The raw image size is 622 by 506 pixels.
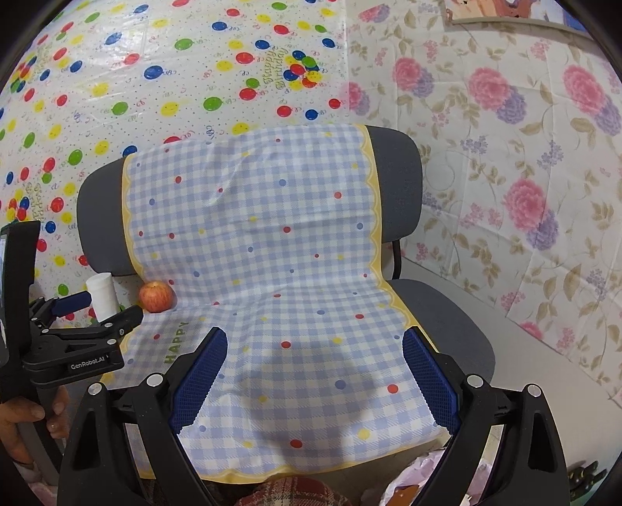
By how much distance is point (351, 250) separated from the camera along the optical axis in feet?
1.769

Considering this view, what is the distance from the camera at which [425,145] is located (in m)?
0.537

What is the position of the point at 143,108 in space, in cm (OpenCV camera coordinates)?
(-45.0, -41.7, 40.7)

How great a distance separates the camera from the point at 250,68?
50.3 centimetres

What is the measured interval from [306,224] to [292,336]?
0.235 metres

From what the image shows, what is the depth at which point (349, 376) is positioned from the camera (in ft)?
1.013

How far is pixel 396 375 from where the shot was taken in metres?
0.303

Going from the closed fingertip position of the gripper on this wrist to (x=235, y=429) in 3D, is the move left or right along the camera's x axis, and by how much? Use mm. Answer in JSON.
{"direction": "left", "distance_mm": 100}

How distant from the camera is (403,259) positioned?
743 mm

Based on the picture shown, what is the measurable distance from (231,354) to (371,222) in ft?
1.281

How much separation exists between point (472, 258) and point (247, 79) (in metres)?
0.791

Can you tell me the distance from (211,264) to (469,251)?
2.024 feet

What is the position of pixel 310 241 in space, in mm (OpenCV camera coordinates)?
(-6, -52, 518)

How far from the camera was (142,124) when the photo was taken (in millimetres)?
428

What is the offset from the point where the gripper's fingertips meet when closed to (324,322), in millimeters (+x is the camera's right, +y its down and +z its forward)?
(18, 64, 292)

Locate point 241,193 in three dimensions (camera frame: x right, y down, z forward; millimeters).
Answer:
(-145, -146, 452)

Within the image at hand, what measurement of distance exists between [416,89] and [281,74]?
0.400 m

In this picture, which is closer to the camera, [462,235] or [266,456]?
[266,456]

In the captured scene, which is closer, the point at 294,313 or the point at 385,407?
the point at 385,407

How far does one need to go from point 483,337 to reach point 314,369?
30.1 cm

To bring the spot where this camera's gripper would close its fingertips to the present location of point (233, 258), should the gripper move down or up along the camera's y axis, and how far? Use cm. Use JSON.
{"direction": "up", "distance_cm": 5.2}

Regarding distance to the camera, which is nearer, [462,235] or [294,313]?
[294,313]

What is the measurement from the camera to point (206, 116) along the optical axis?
515 mm

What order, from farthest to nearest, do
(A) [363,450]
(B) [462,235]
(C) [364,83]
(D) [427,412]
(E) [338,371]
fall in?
(C) [364,83], (B) [462,235], (E) [338,371], (D) [427,412], (A) [363,450]

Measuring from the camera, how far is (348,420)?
0.819 feet

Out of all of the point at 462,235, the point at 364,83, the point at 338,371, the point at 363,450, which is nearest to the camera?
the point at 363,450

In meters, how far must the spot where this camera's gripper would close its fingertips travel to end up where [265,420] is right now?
0.203
